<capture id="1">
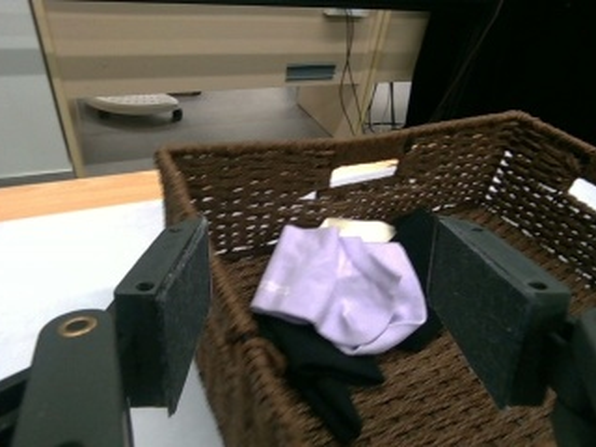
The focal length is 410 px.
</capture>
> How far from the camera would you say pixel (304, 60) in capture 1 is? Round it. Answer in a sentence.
I'd say 156 cm.
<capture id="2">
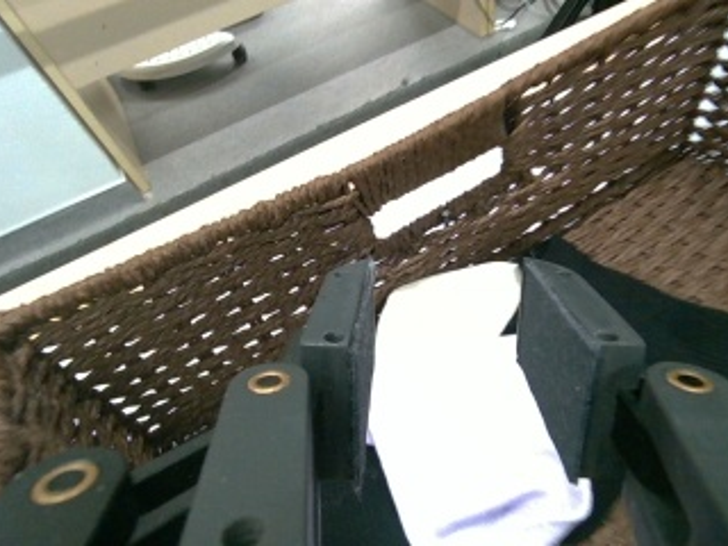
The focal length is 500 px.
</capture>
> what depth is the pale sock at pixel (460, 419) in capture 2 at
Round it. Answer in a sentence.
The camera is 20 cm from the pale sock at pixel (460, 419) in capture 2.
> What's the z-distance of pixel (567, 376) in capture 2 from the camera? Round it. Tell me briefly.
About 8 cm.
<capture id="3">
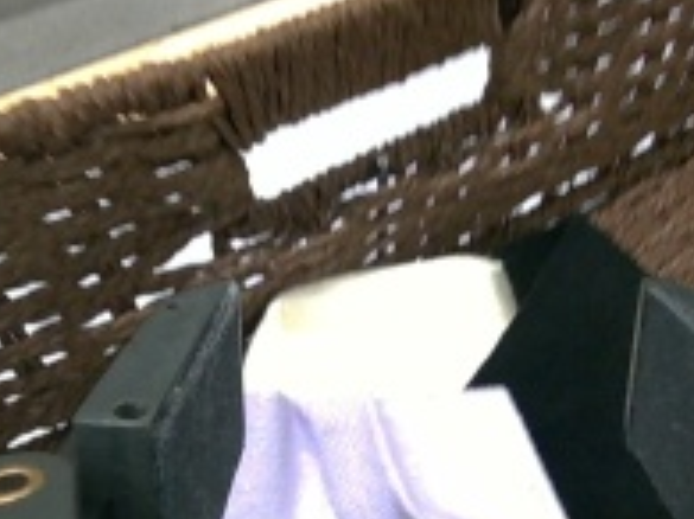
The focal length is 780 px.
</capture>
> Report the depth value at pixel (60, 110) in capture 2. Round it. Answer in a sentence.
The camera is 121 cm from pixel (60, 110) in capture 2.
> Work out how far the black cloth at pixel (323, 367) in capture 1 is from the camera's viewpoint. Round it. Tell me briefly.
26 cm from the camera.
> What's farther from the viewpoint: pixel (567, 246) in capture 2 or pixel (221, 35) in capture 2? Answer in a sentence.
The farther one is pixel (221, 35) in capture 2.
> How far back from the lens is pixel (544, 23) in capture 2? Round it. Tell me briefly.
Roughly 157 cm.
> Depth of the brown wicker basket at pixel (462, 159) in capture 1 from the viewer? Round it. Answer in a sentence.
The camera is 44 cm from the brown wicker basket at pixel (462, 159) in capture 1.
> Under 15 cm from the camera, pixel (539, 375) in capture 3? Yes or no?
no
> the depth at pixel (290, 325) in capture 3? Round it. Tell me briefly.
Estimated at 22 cm.
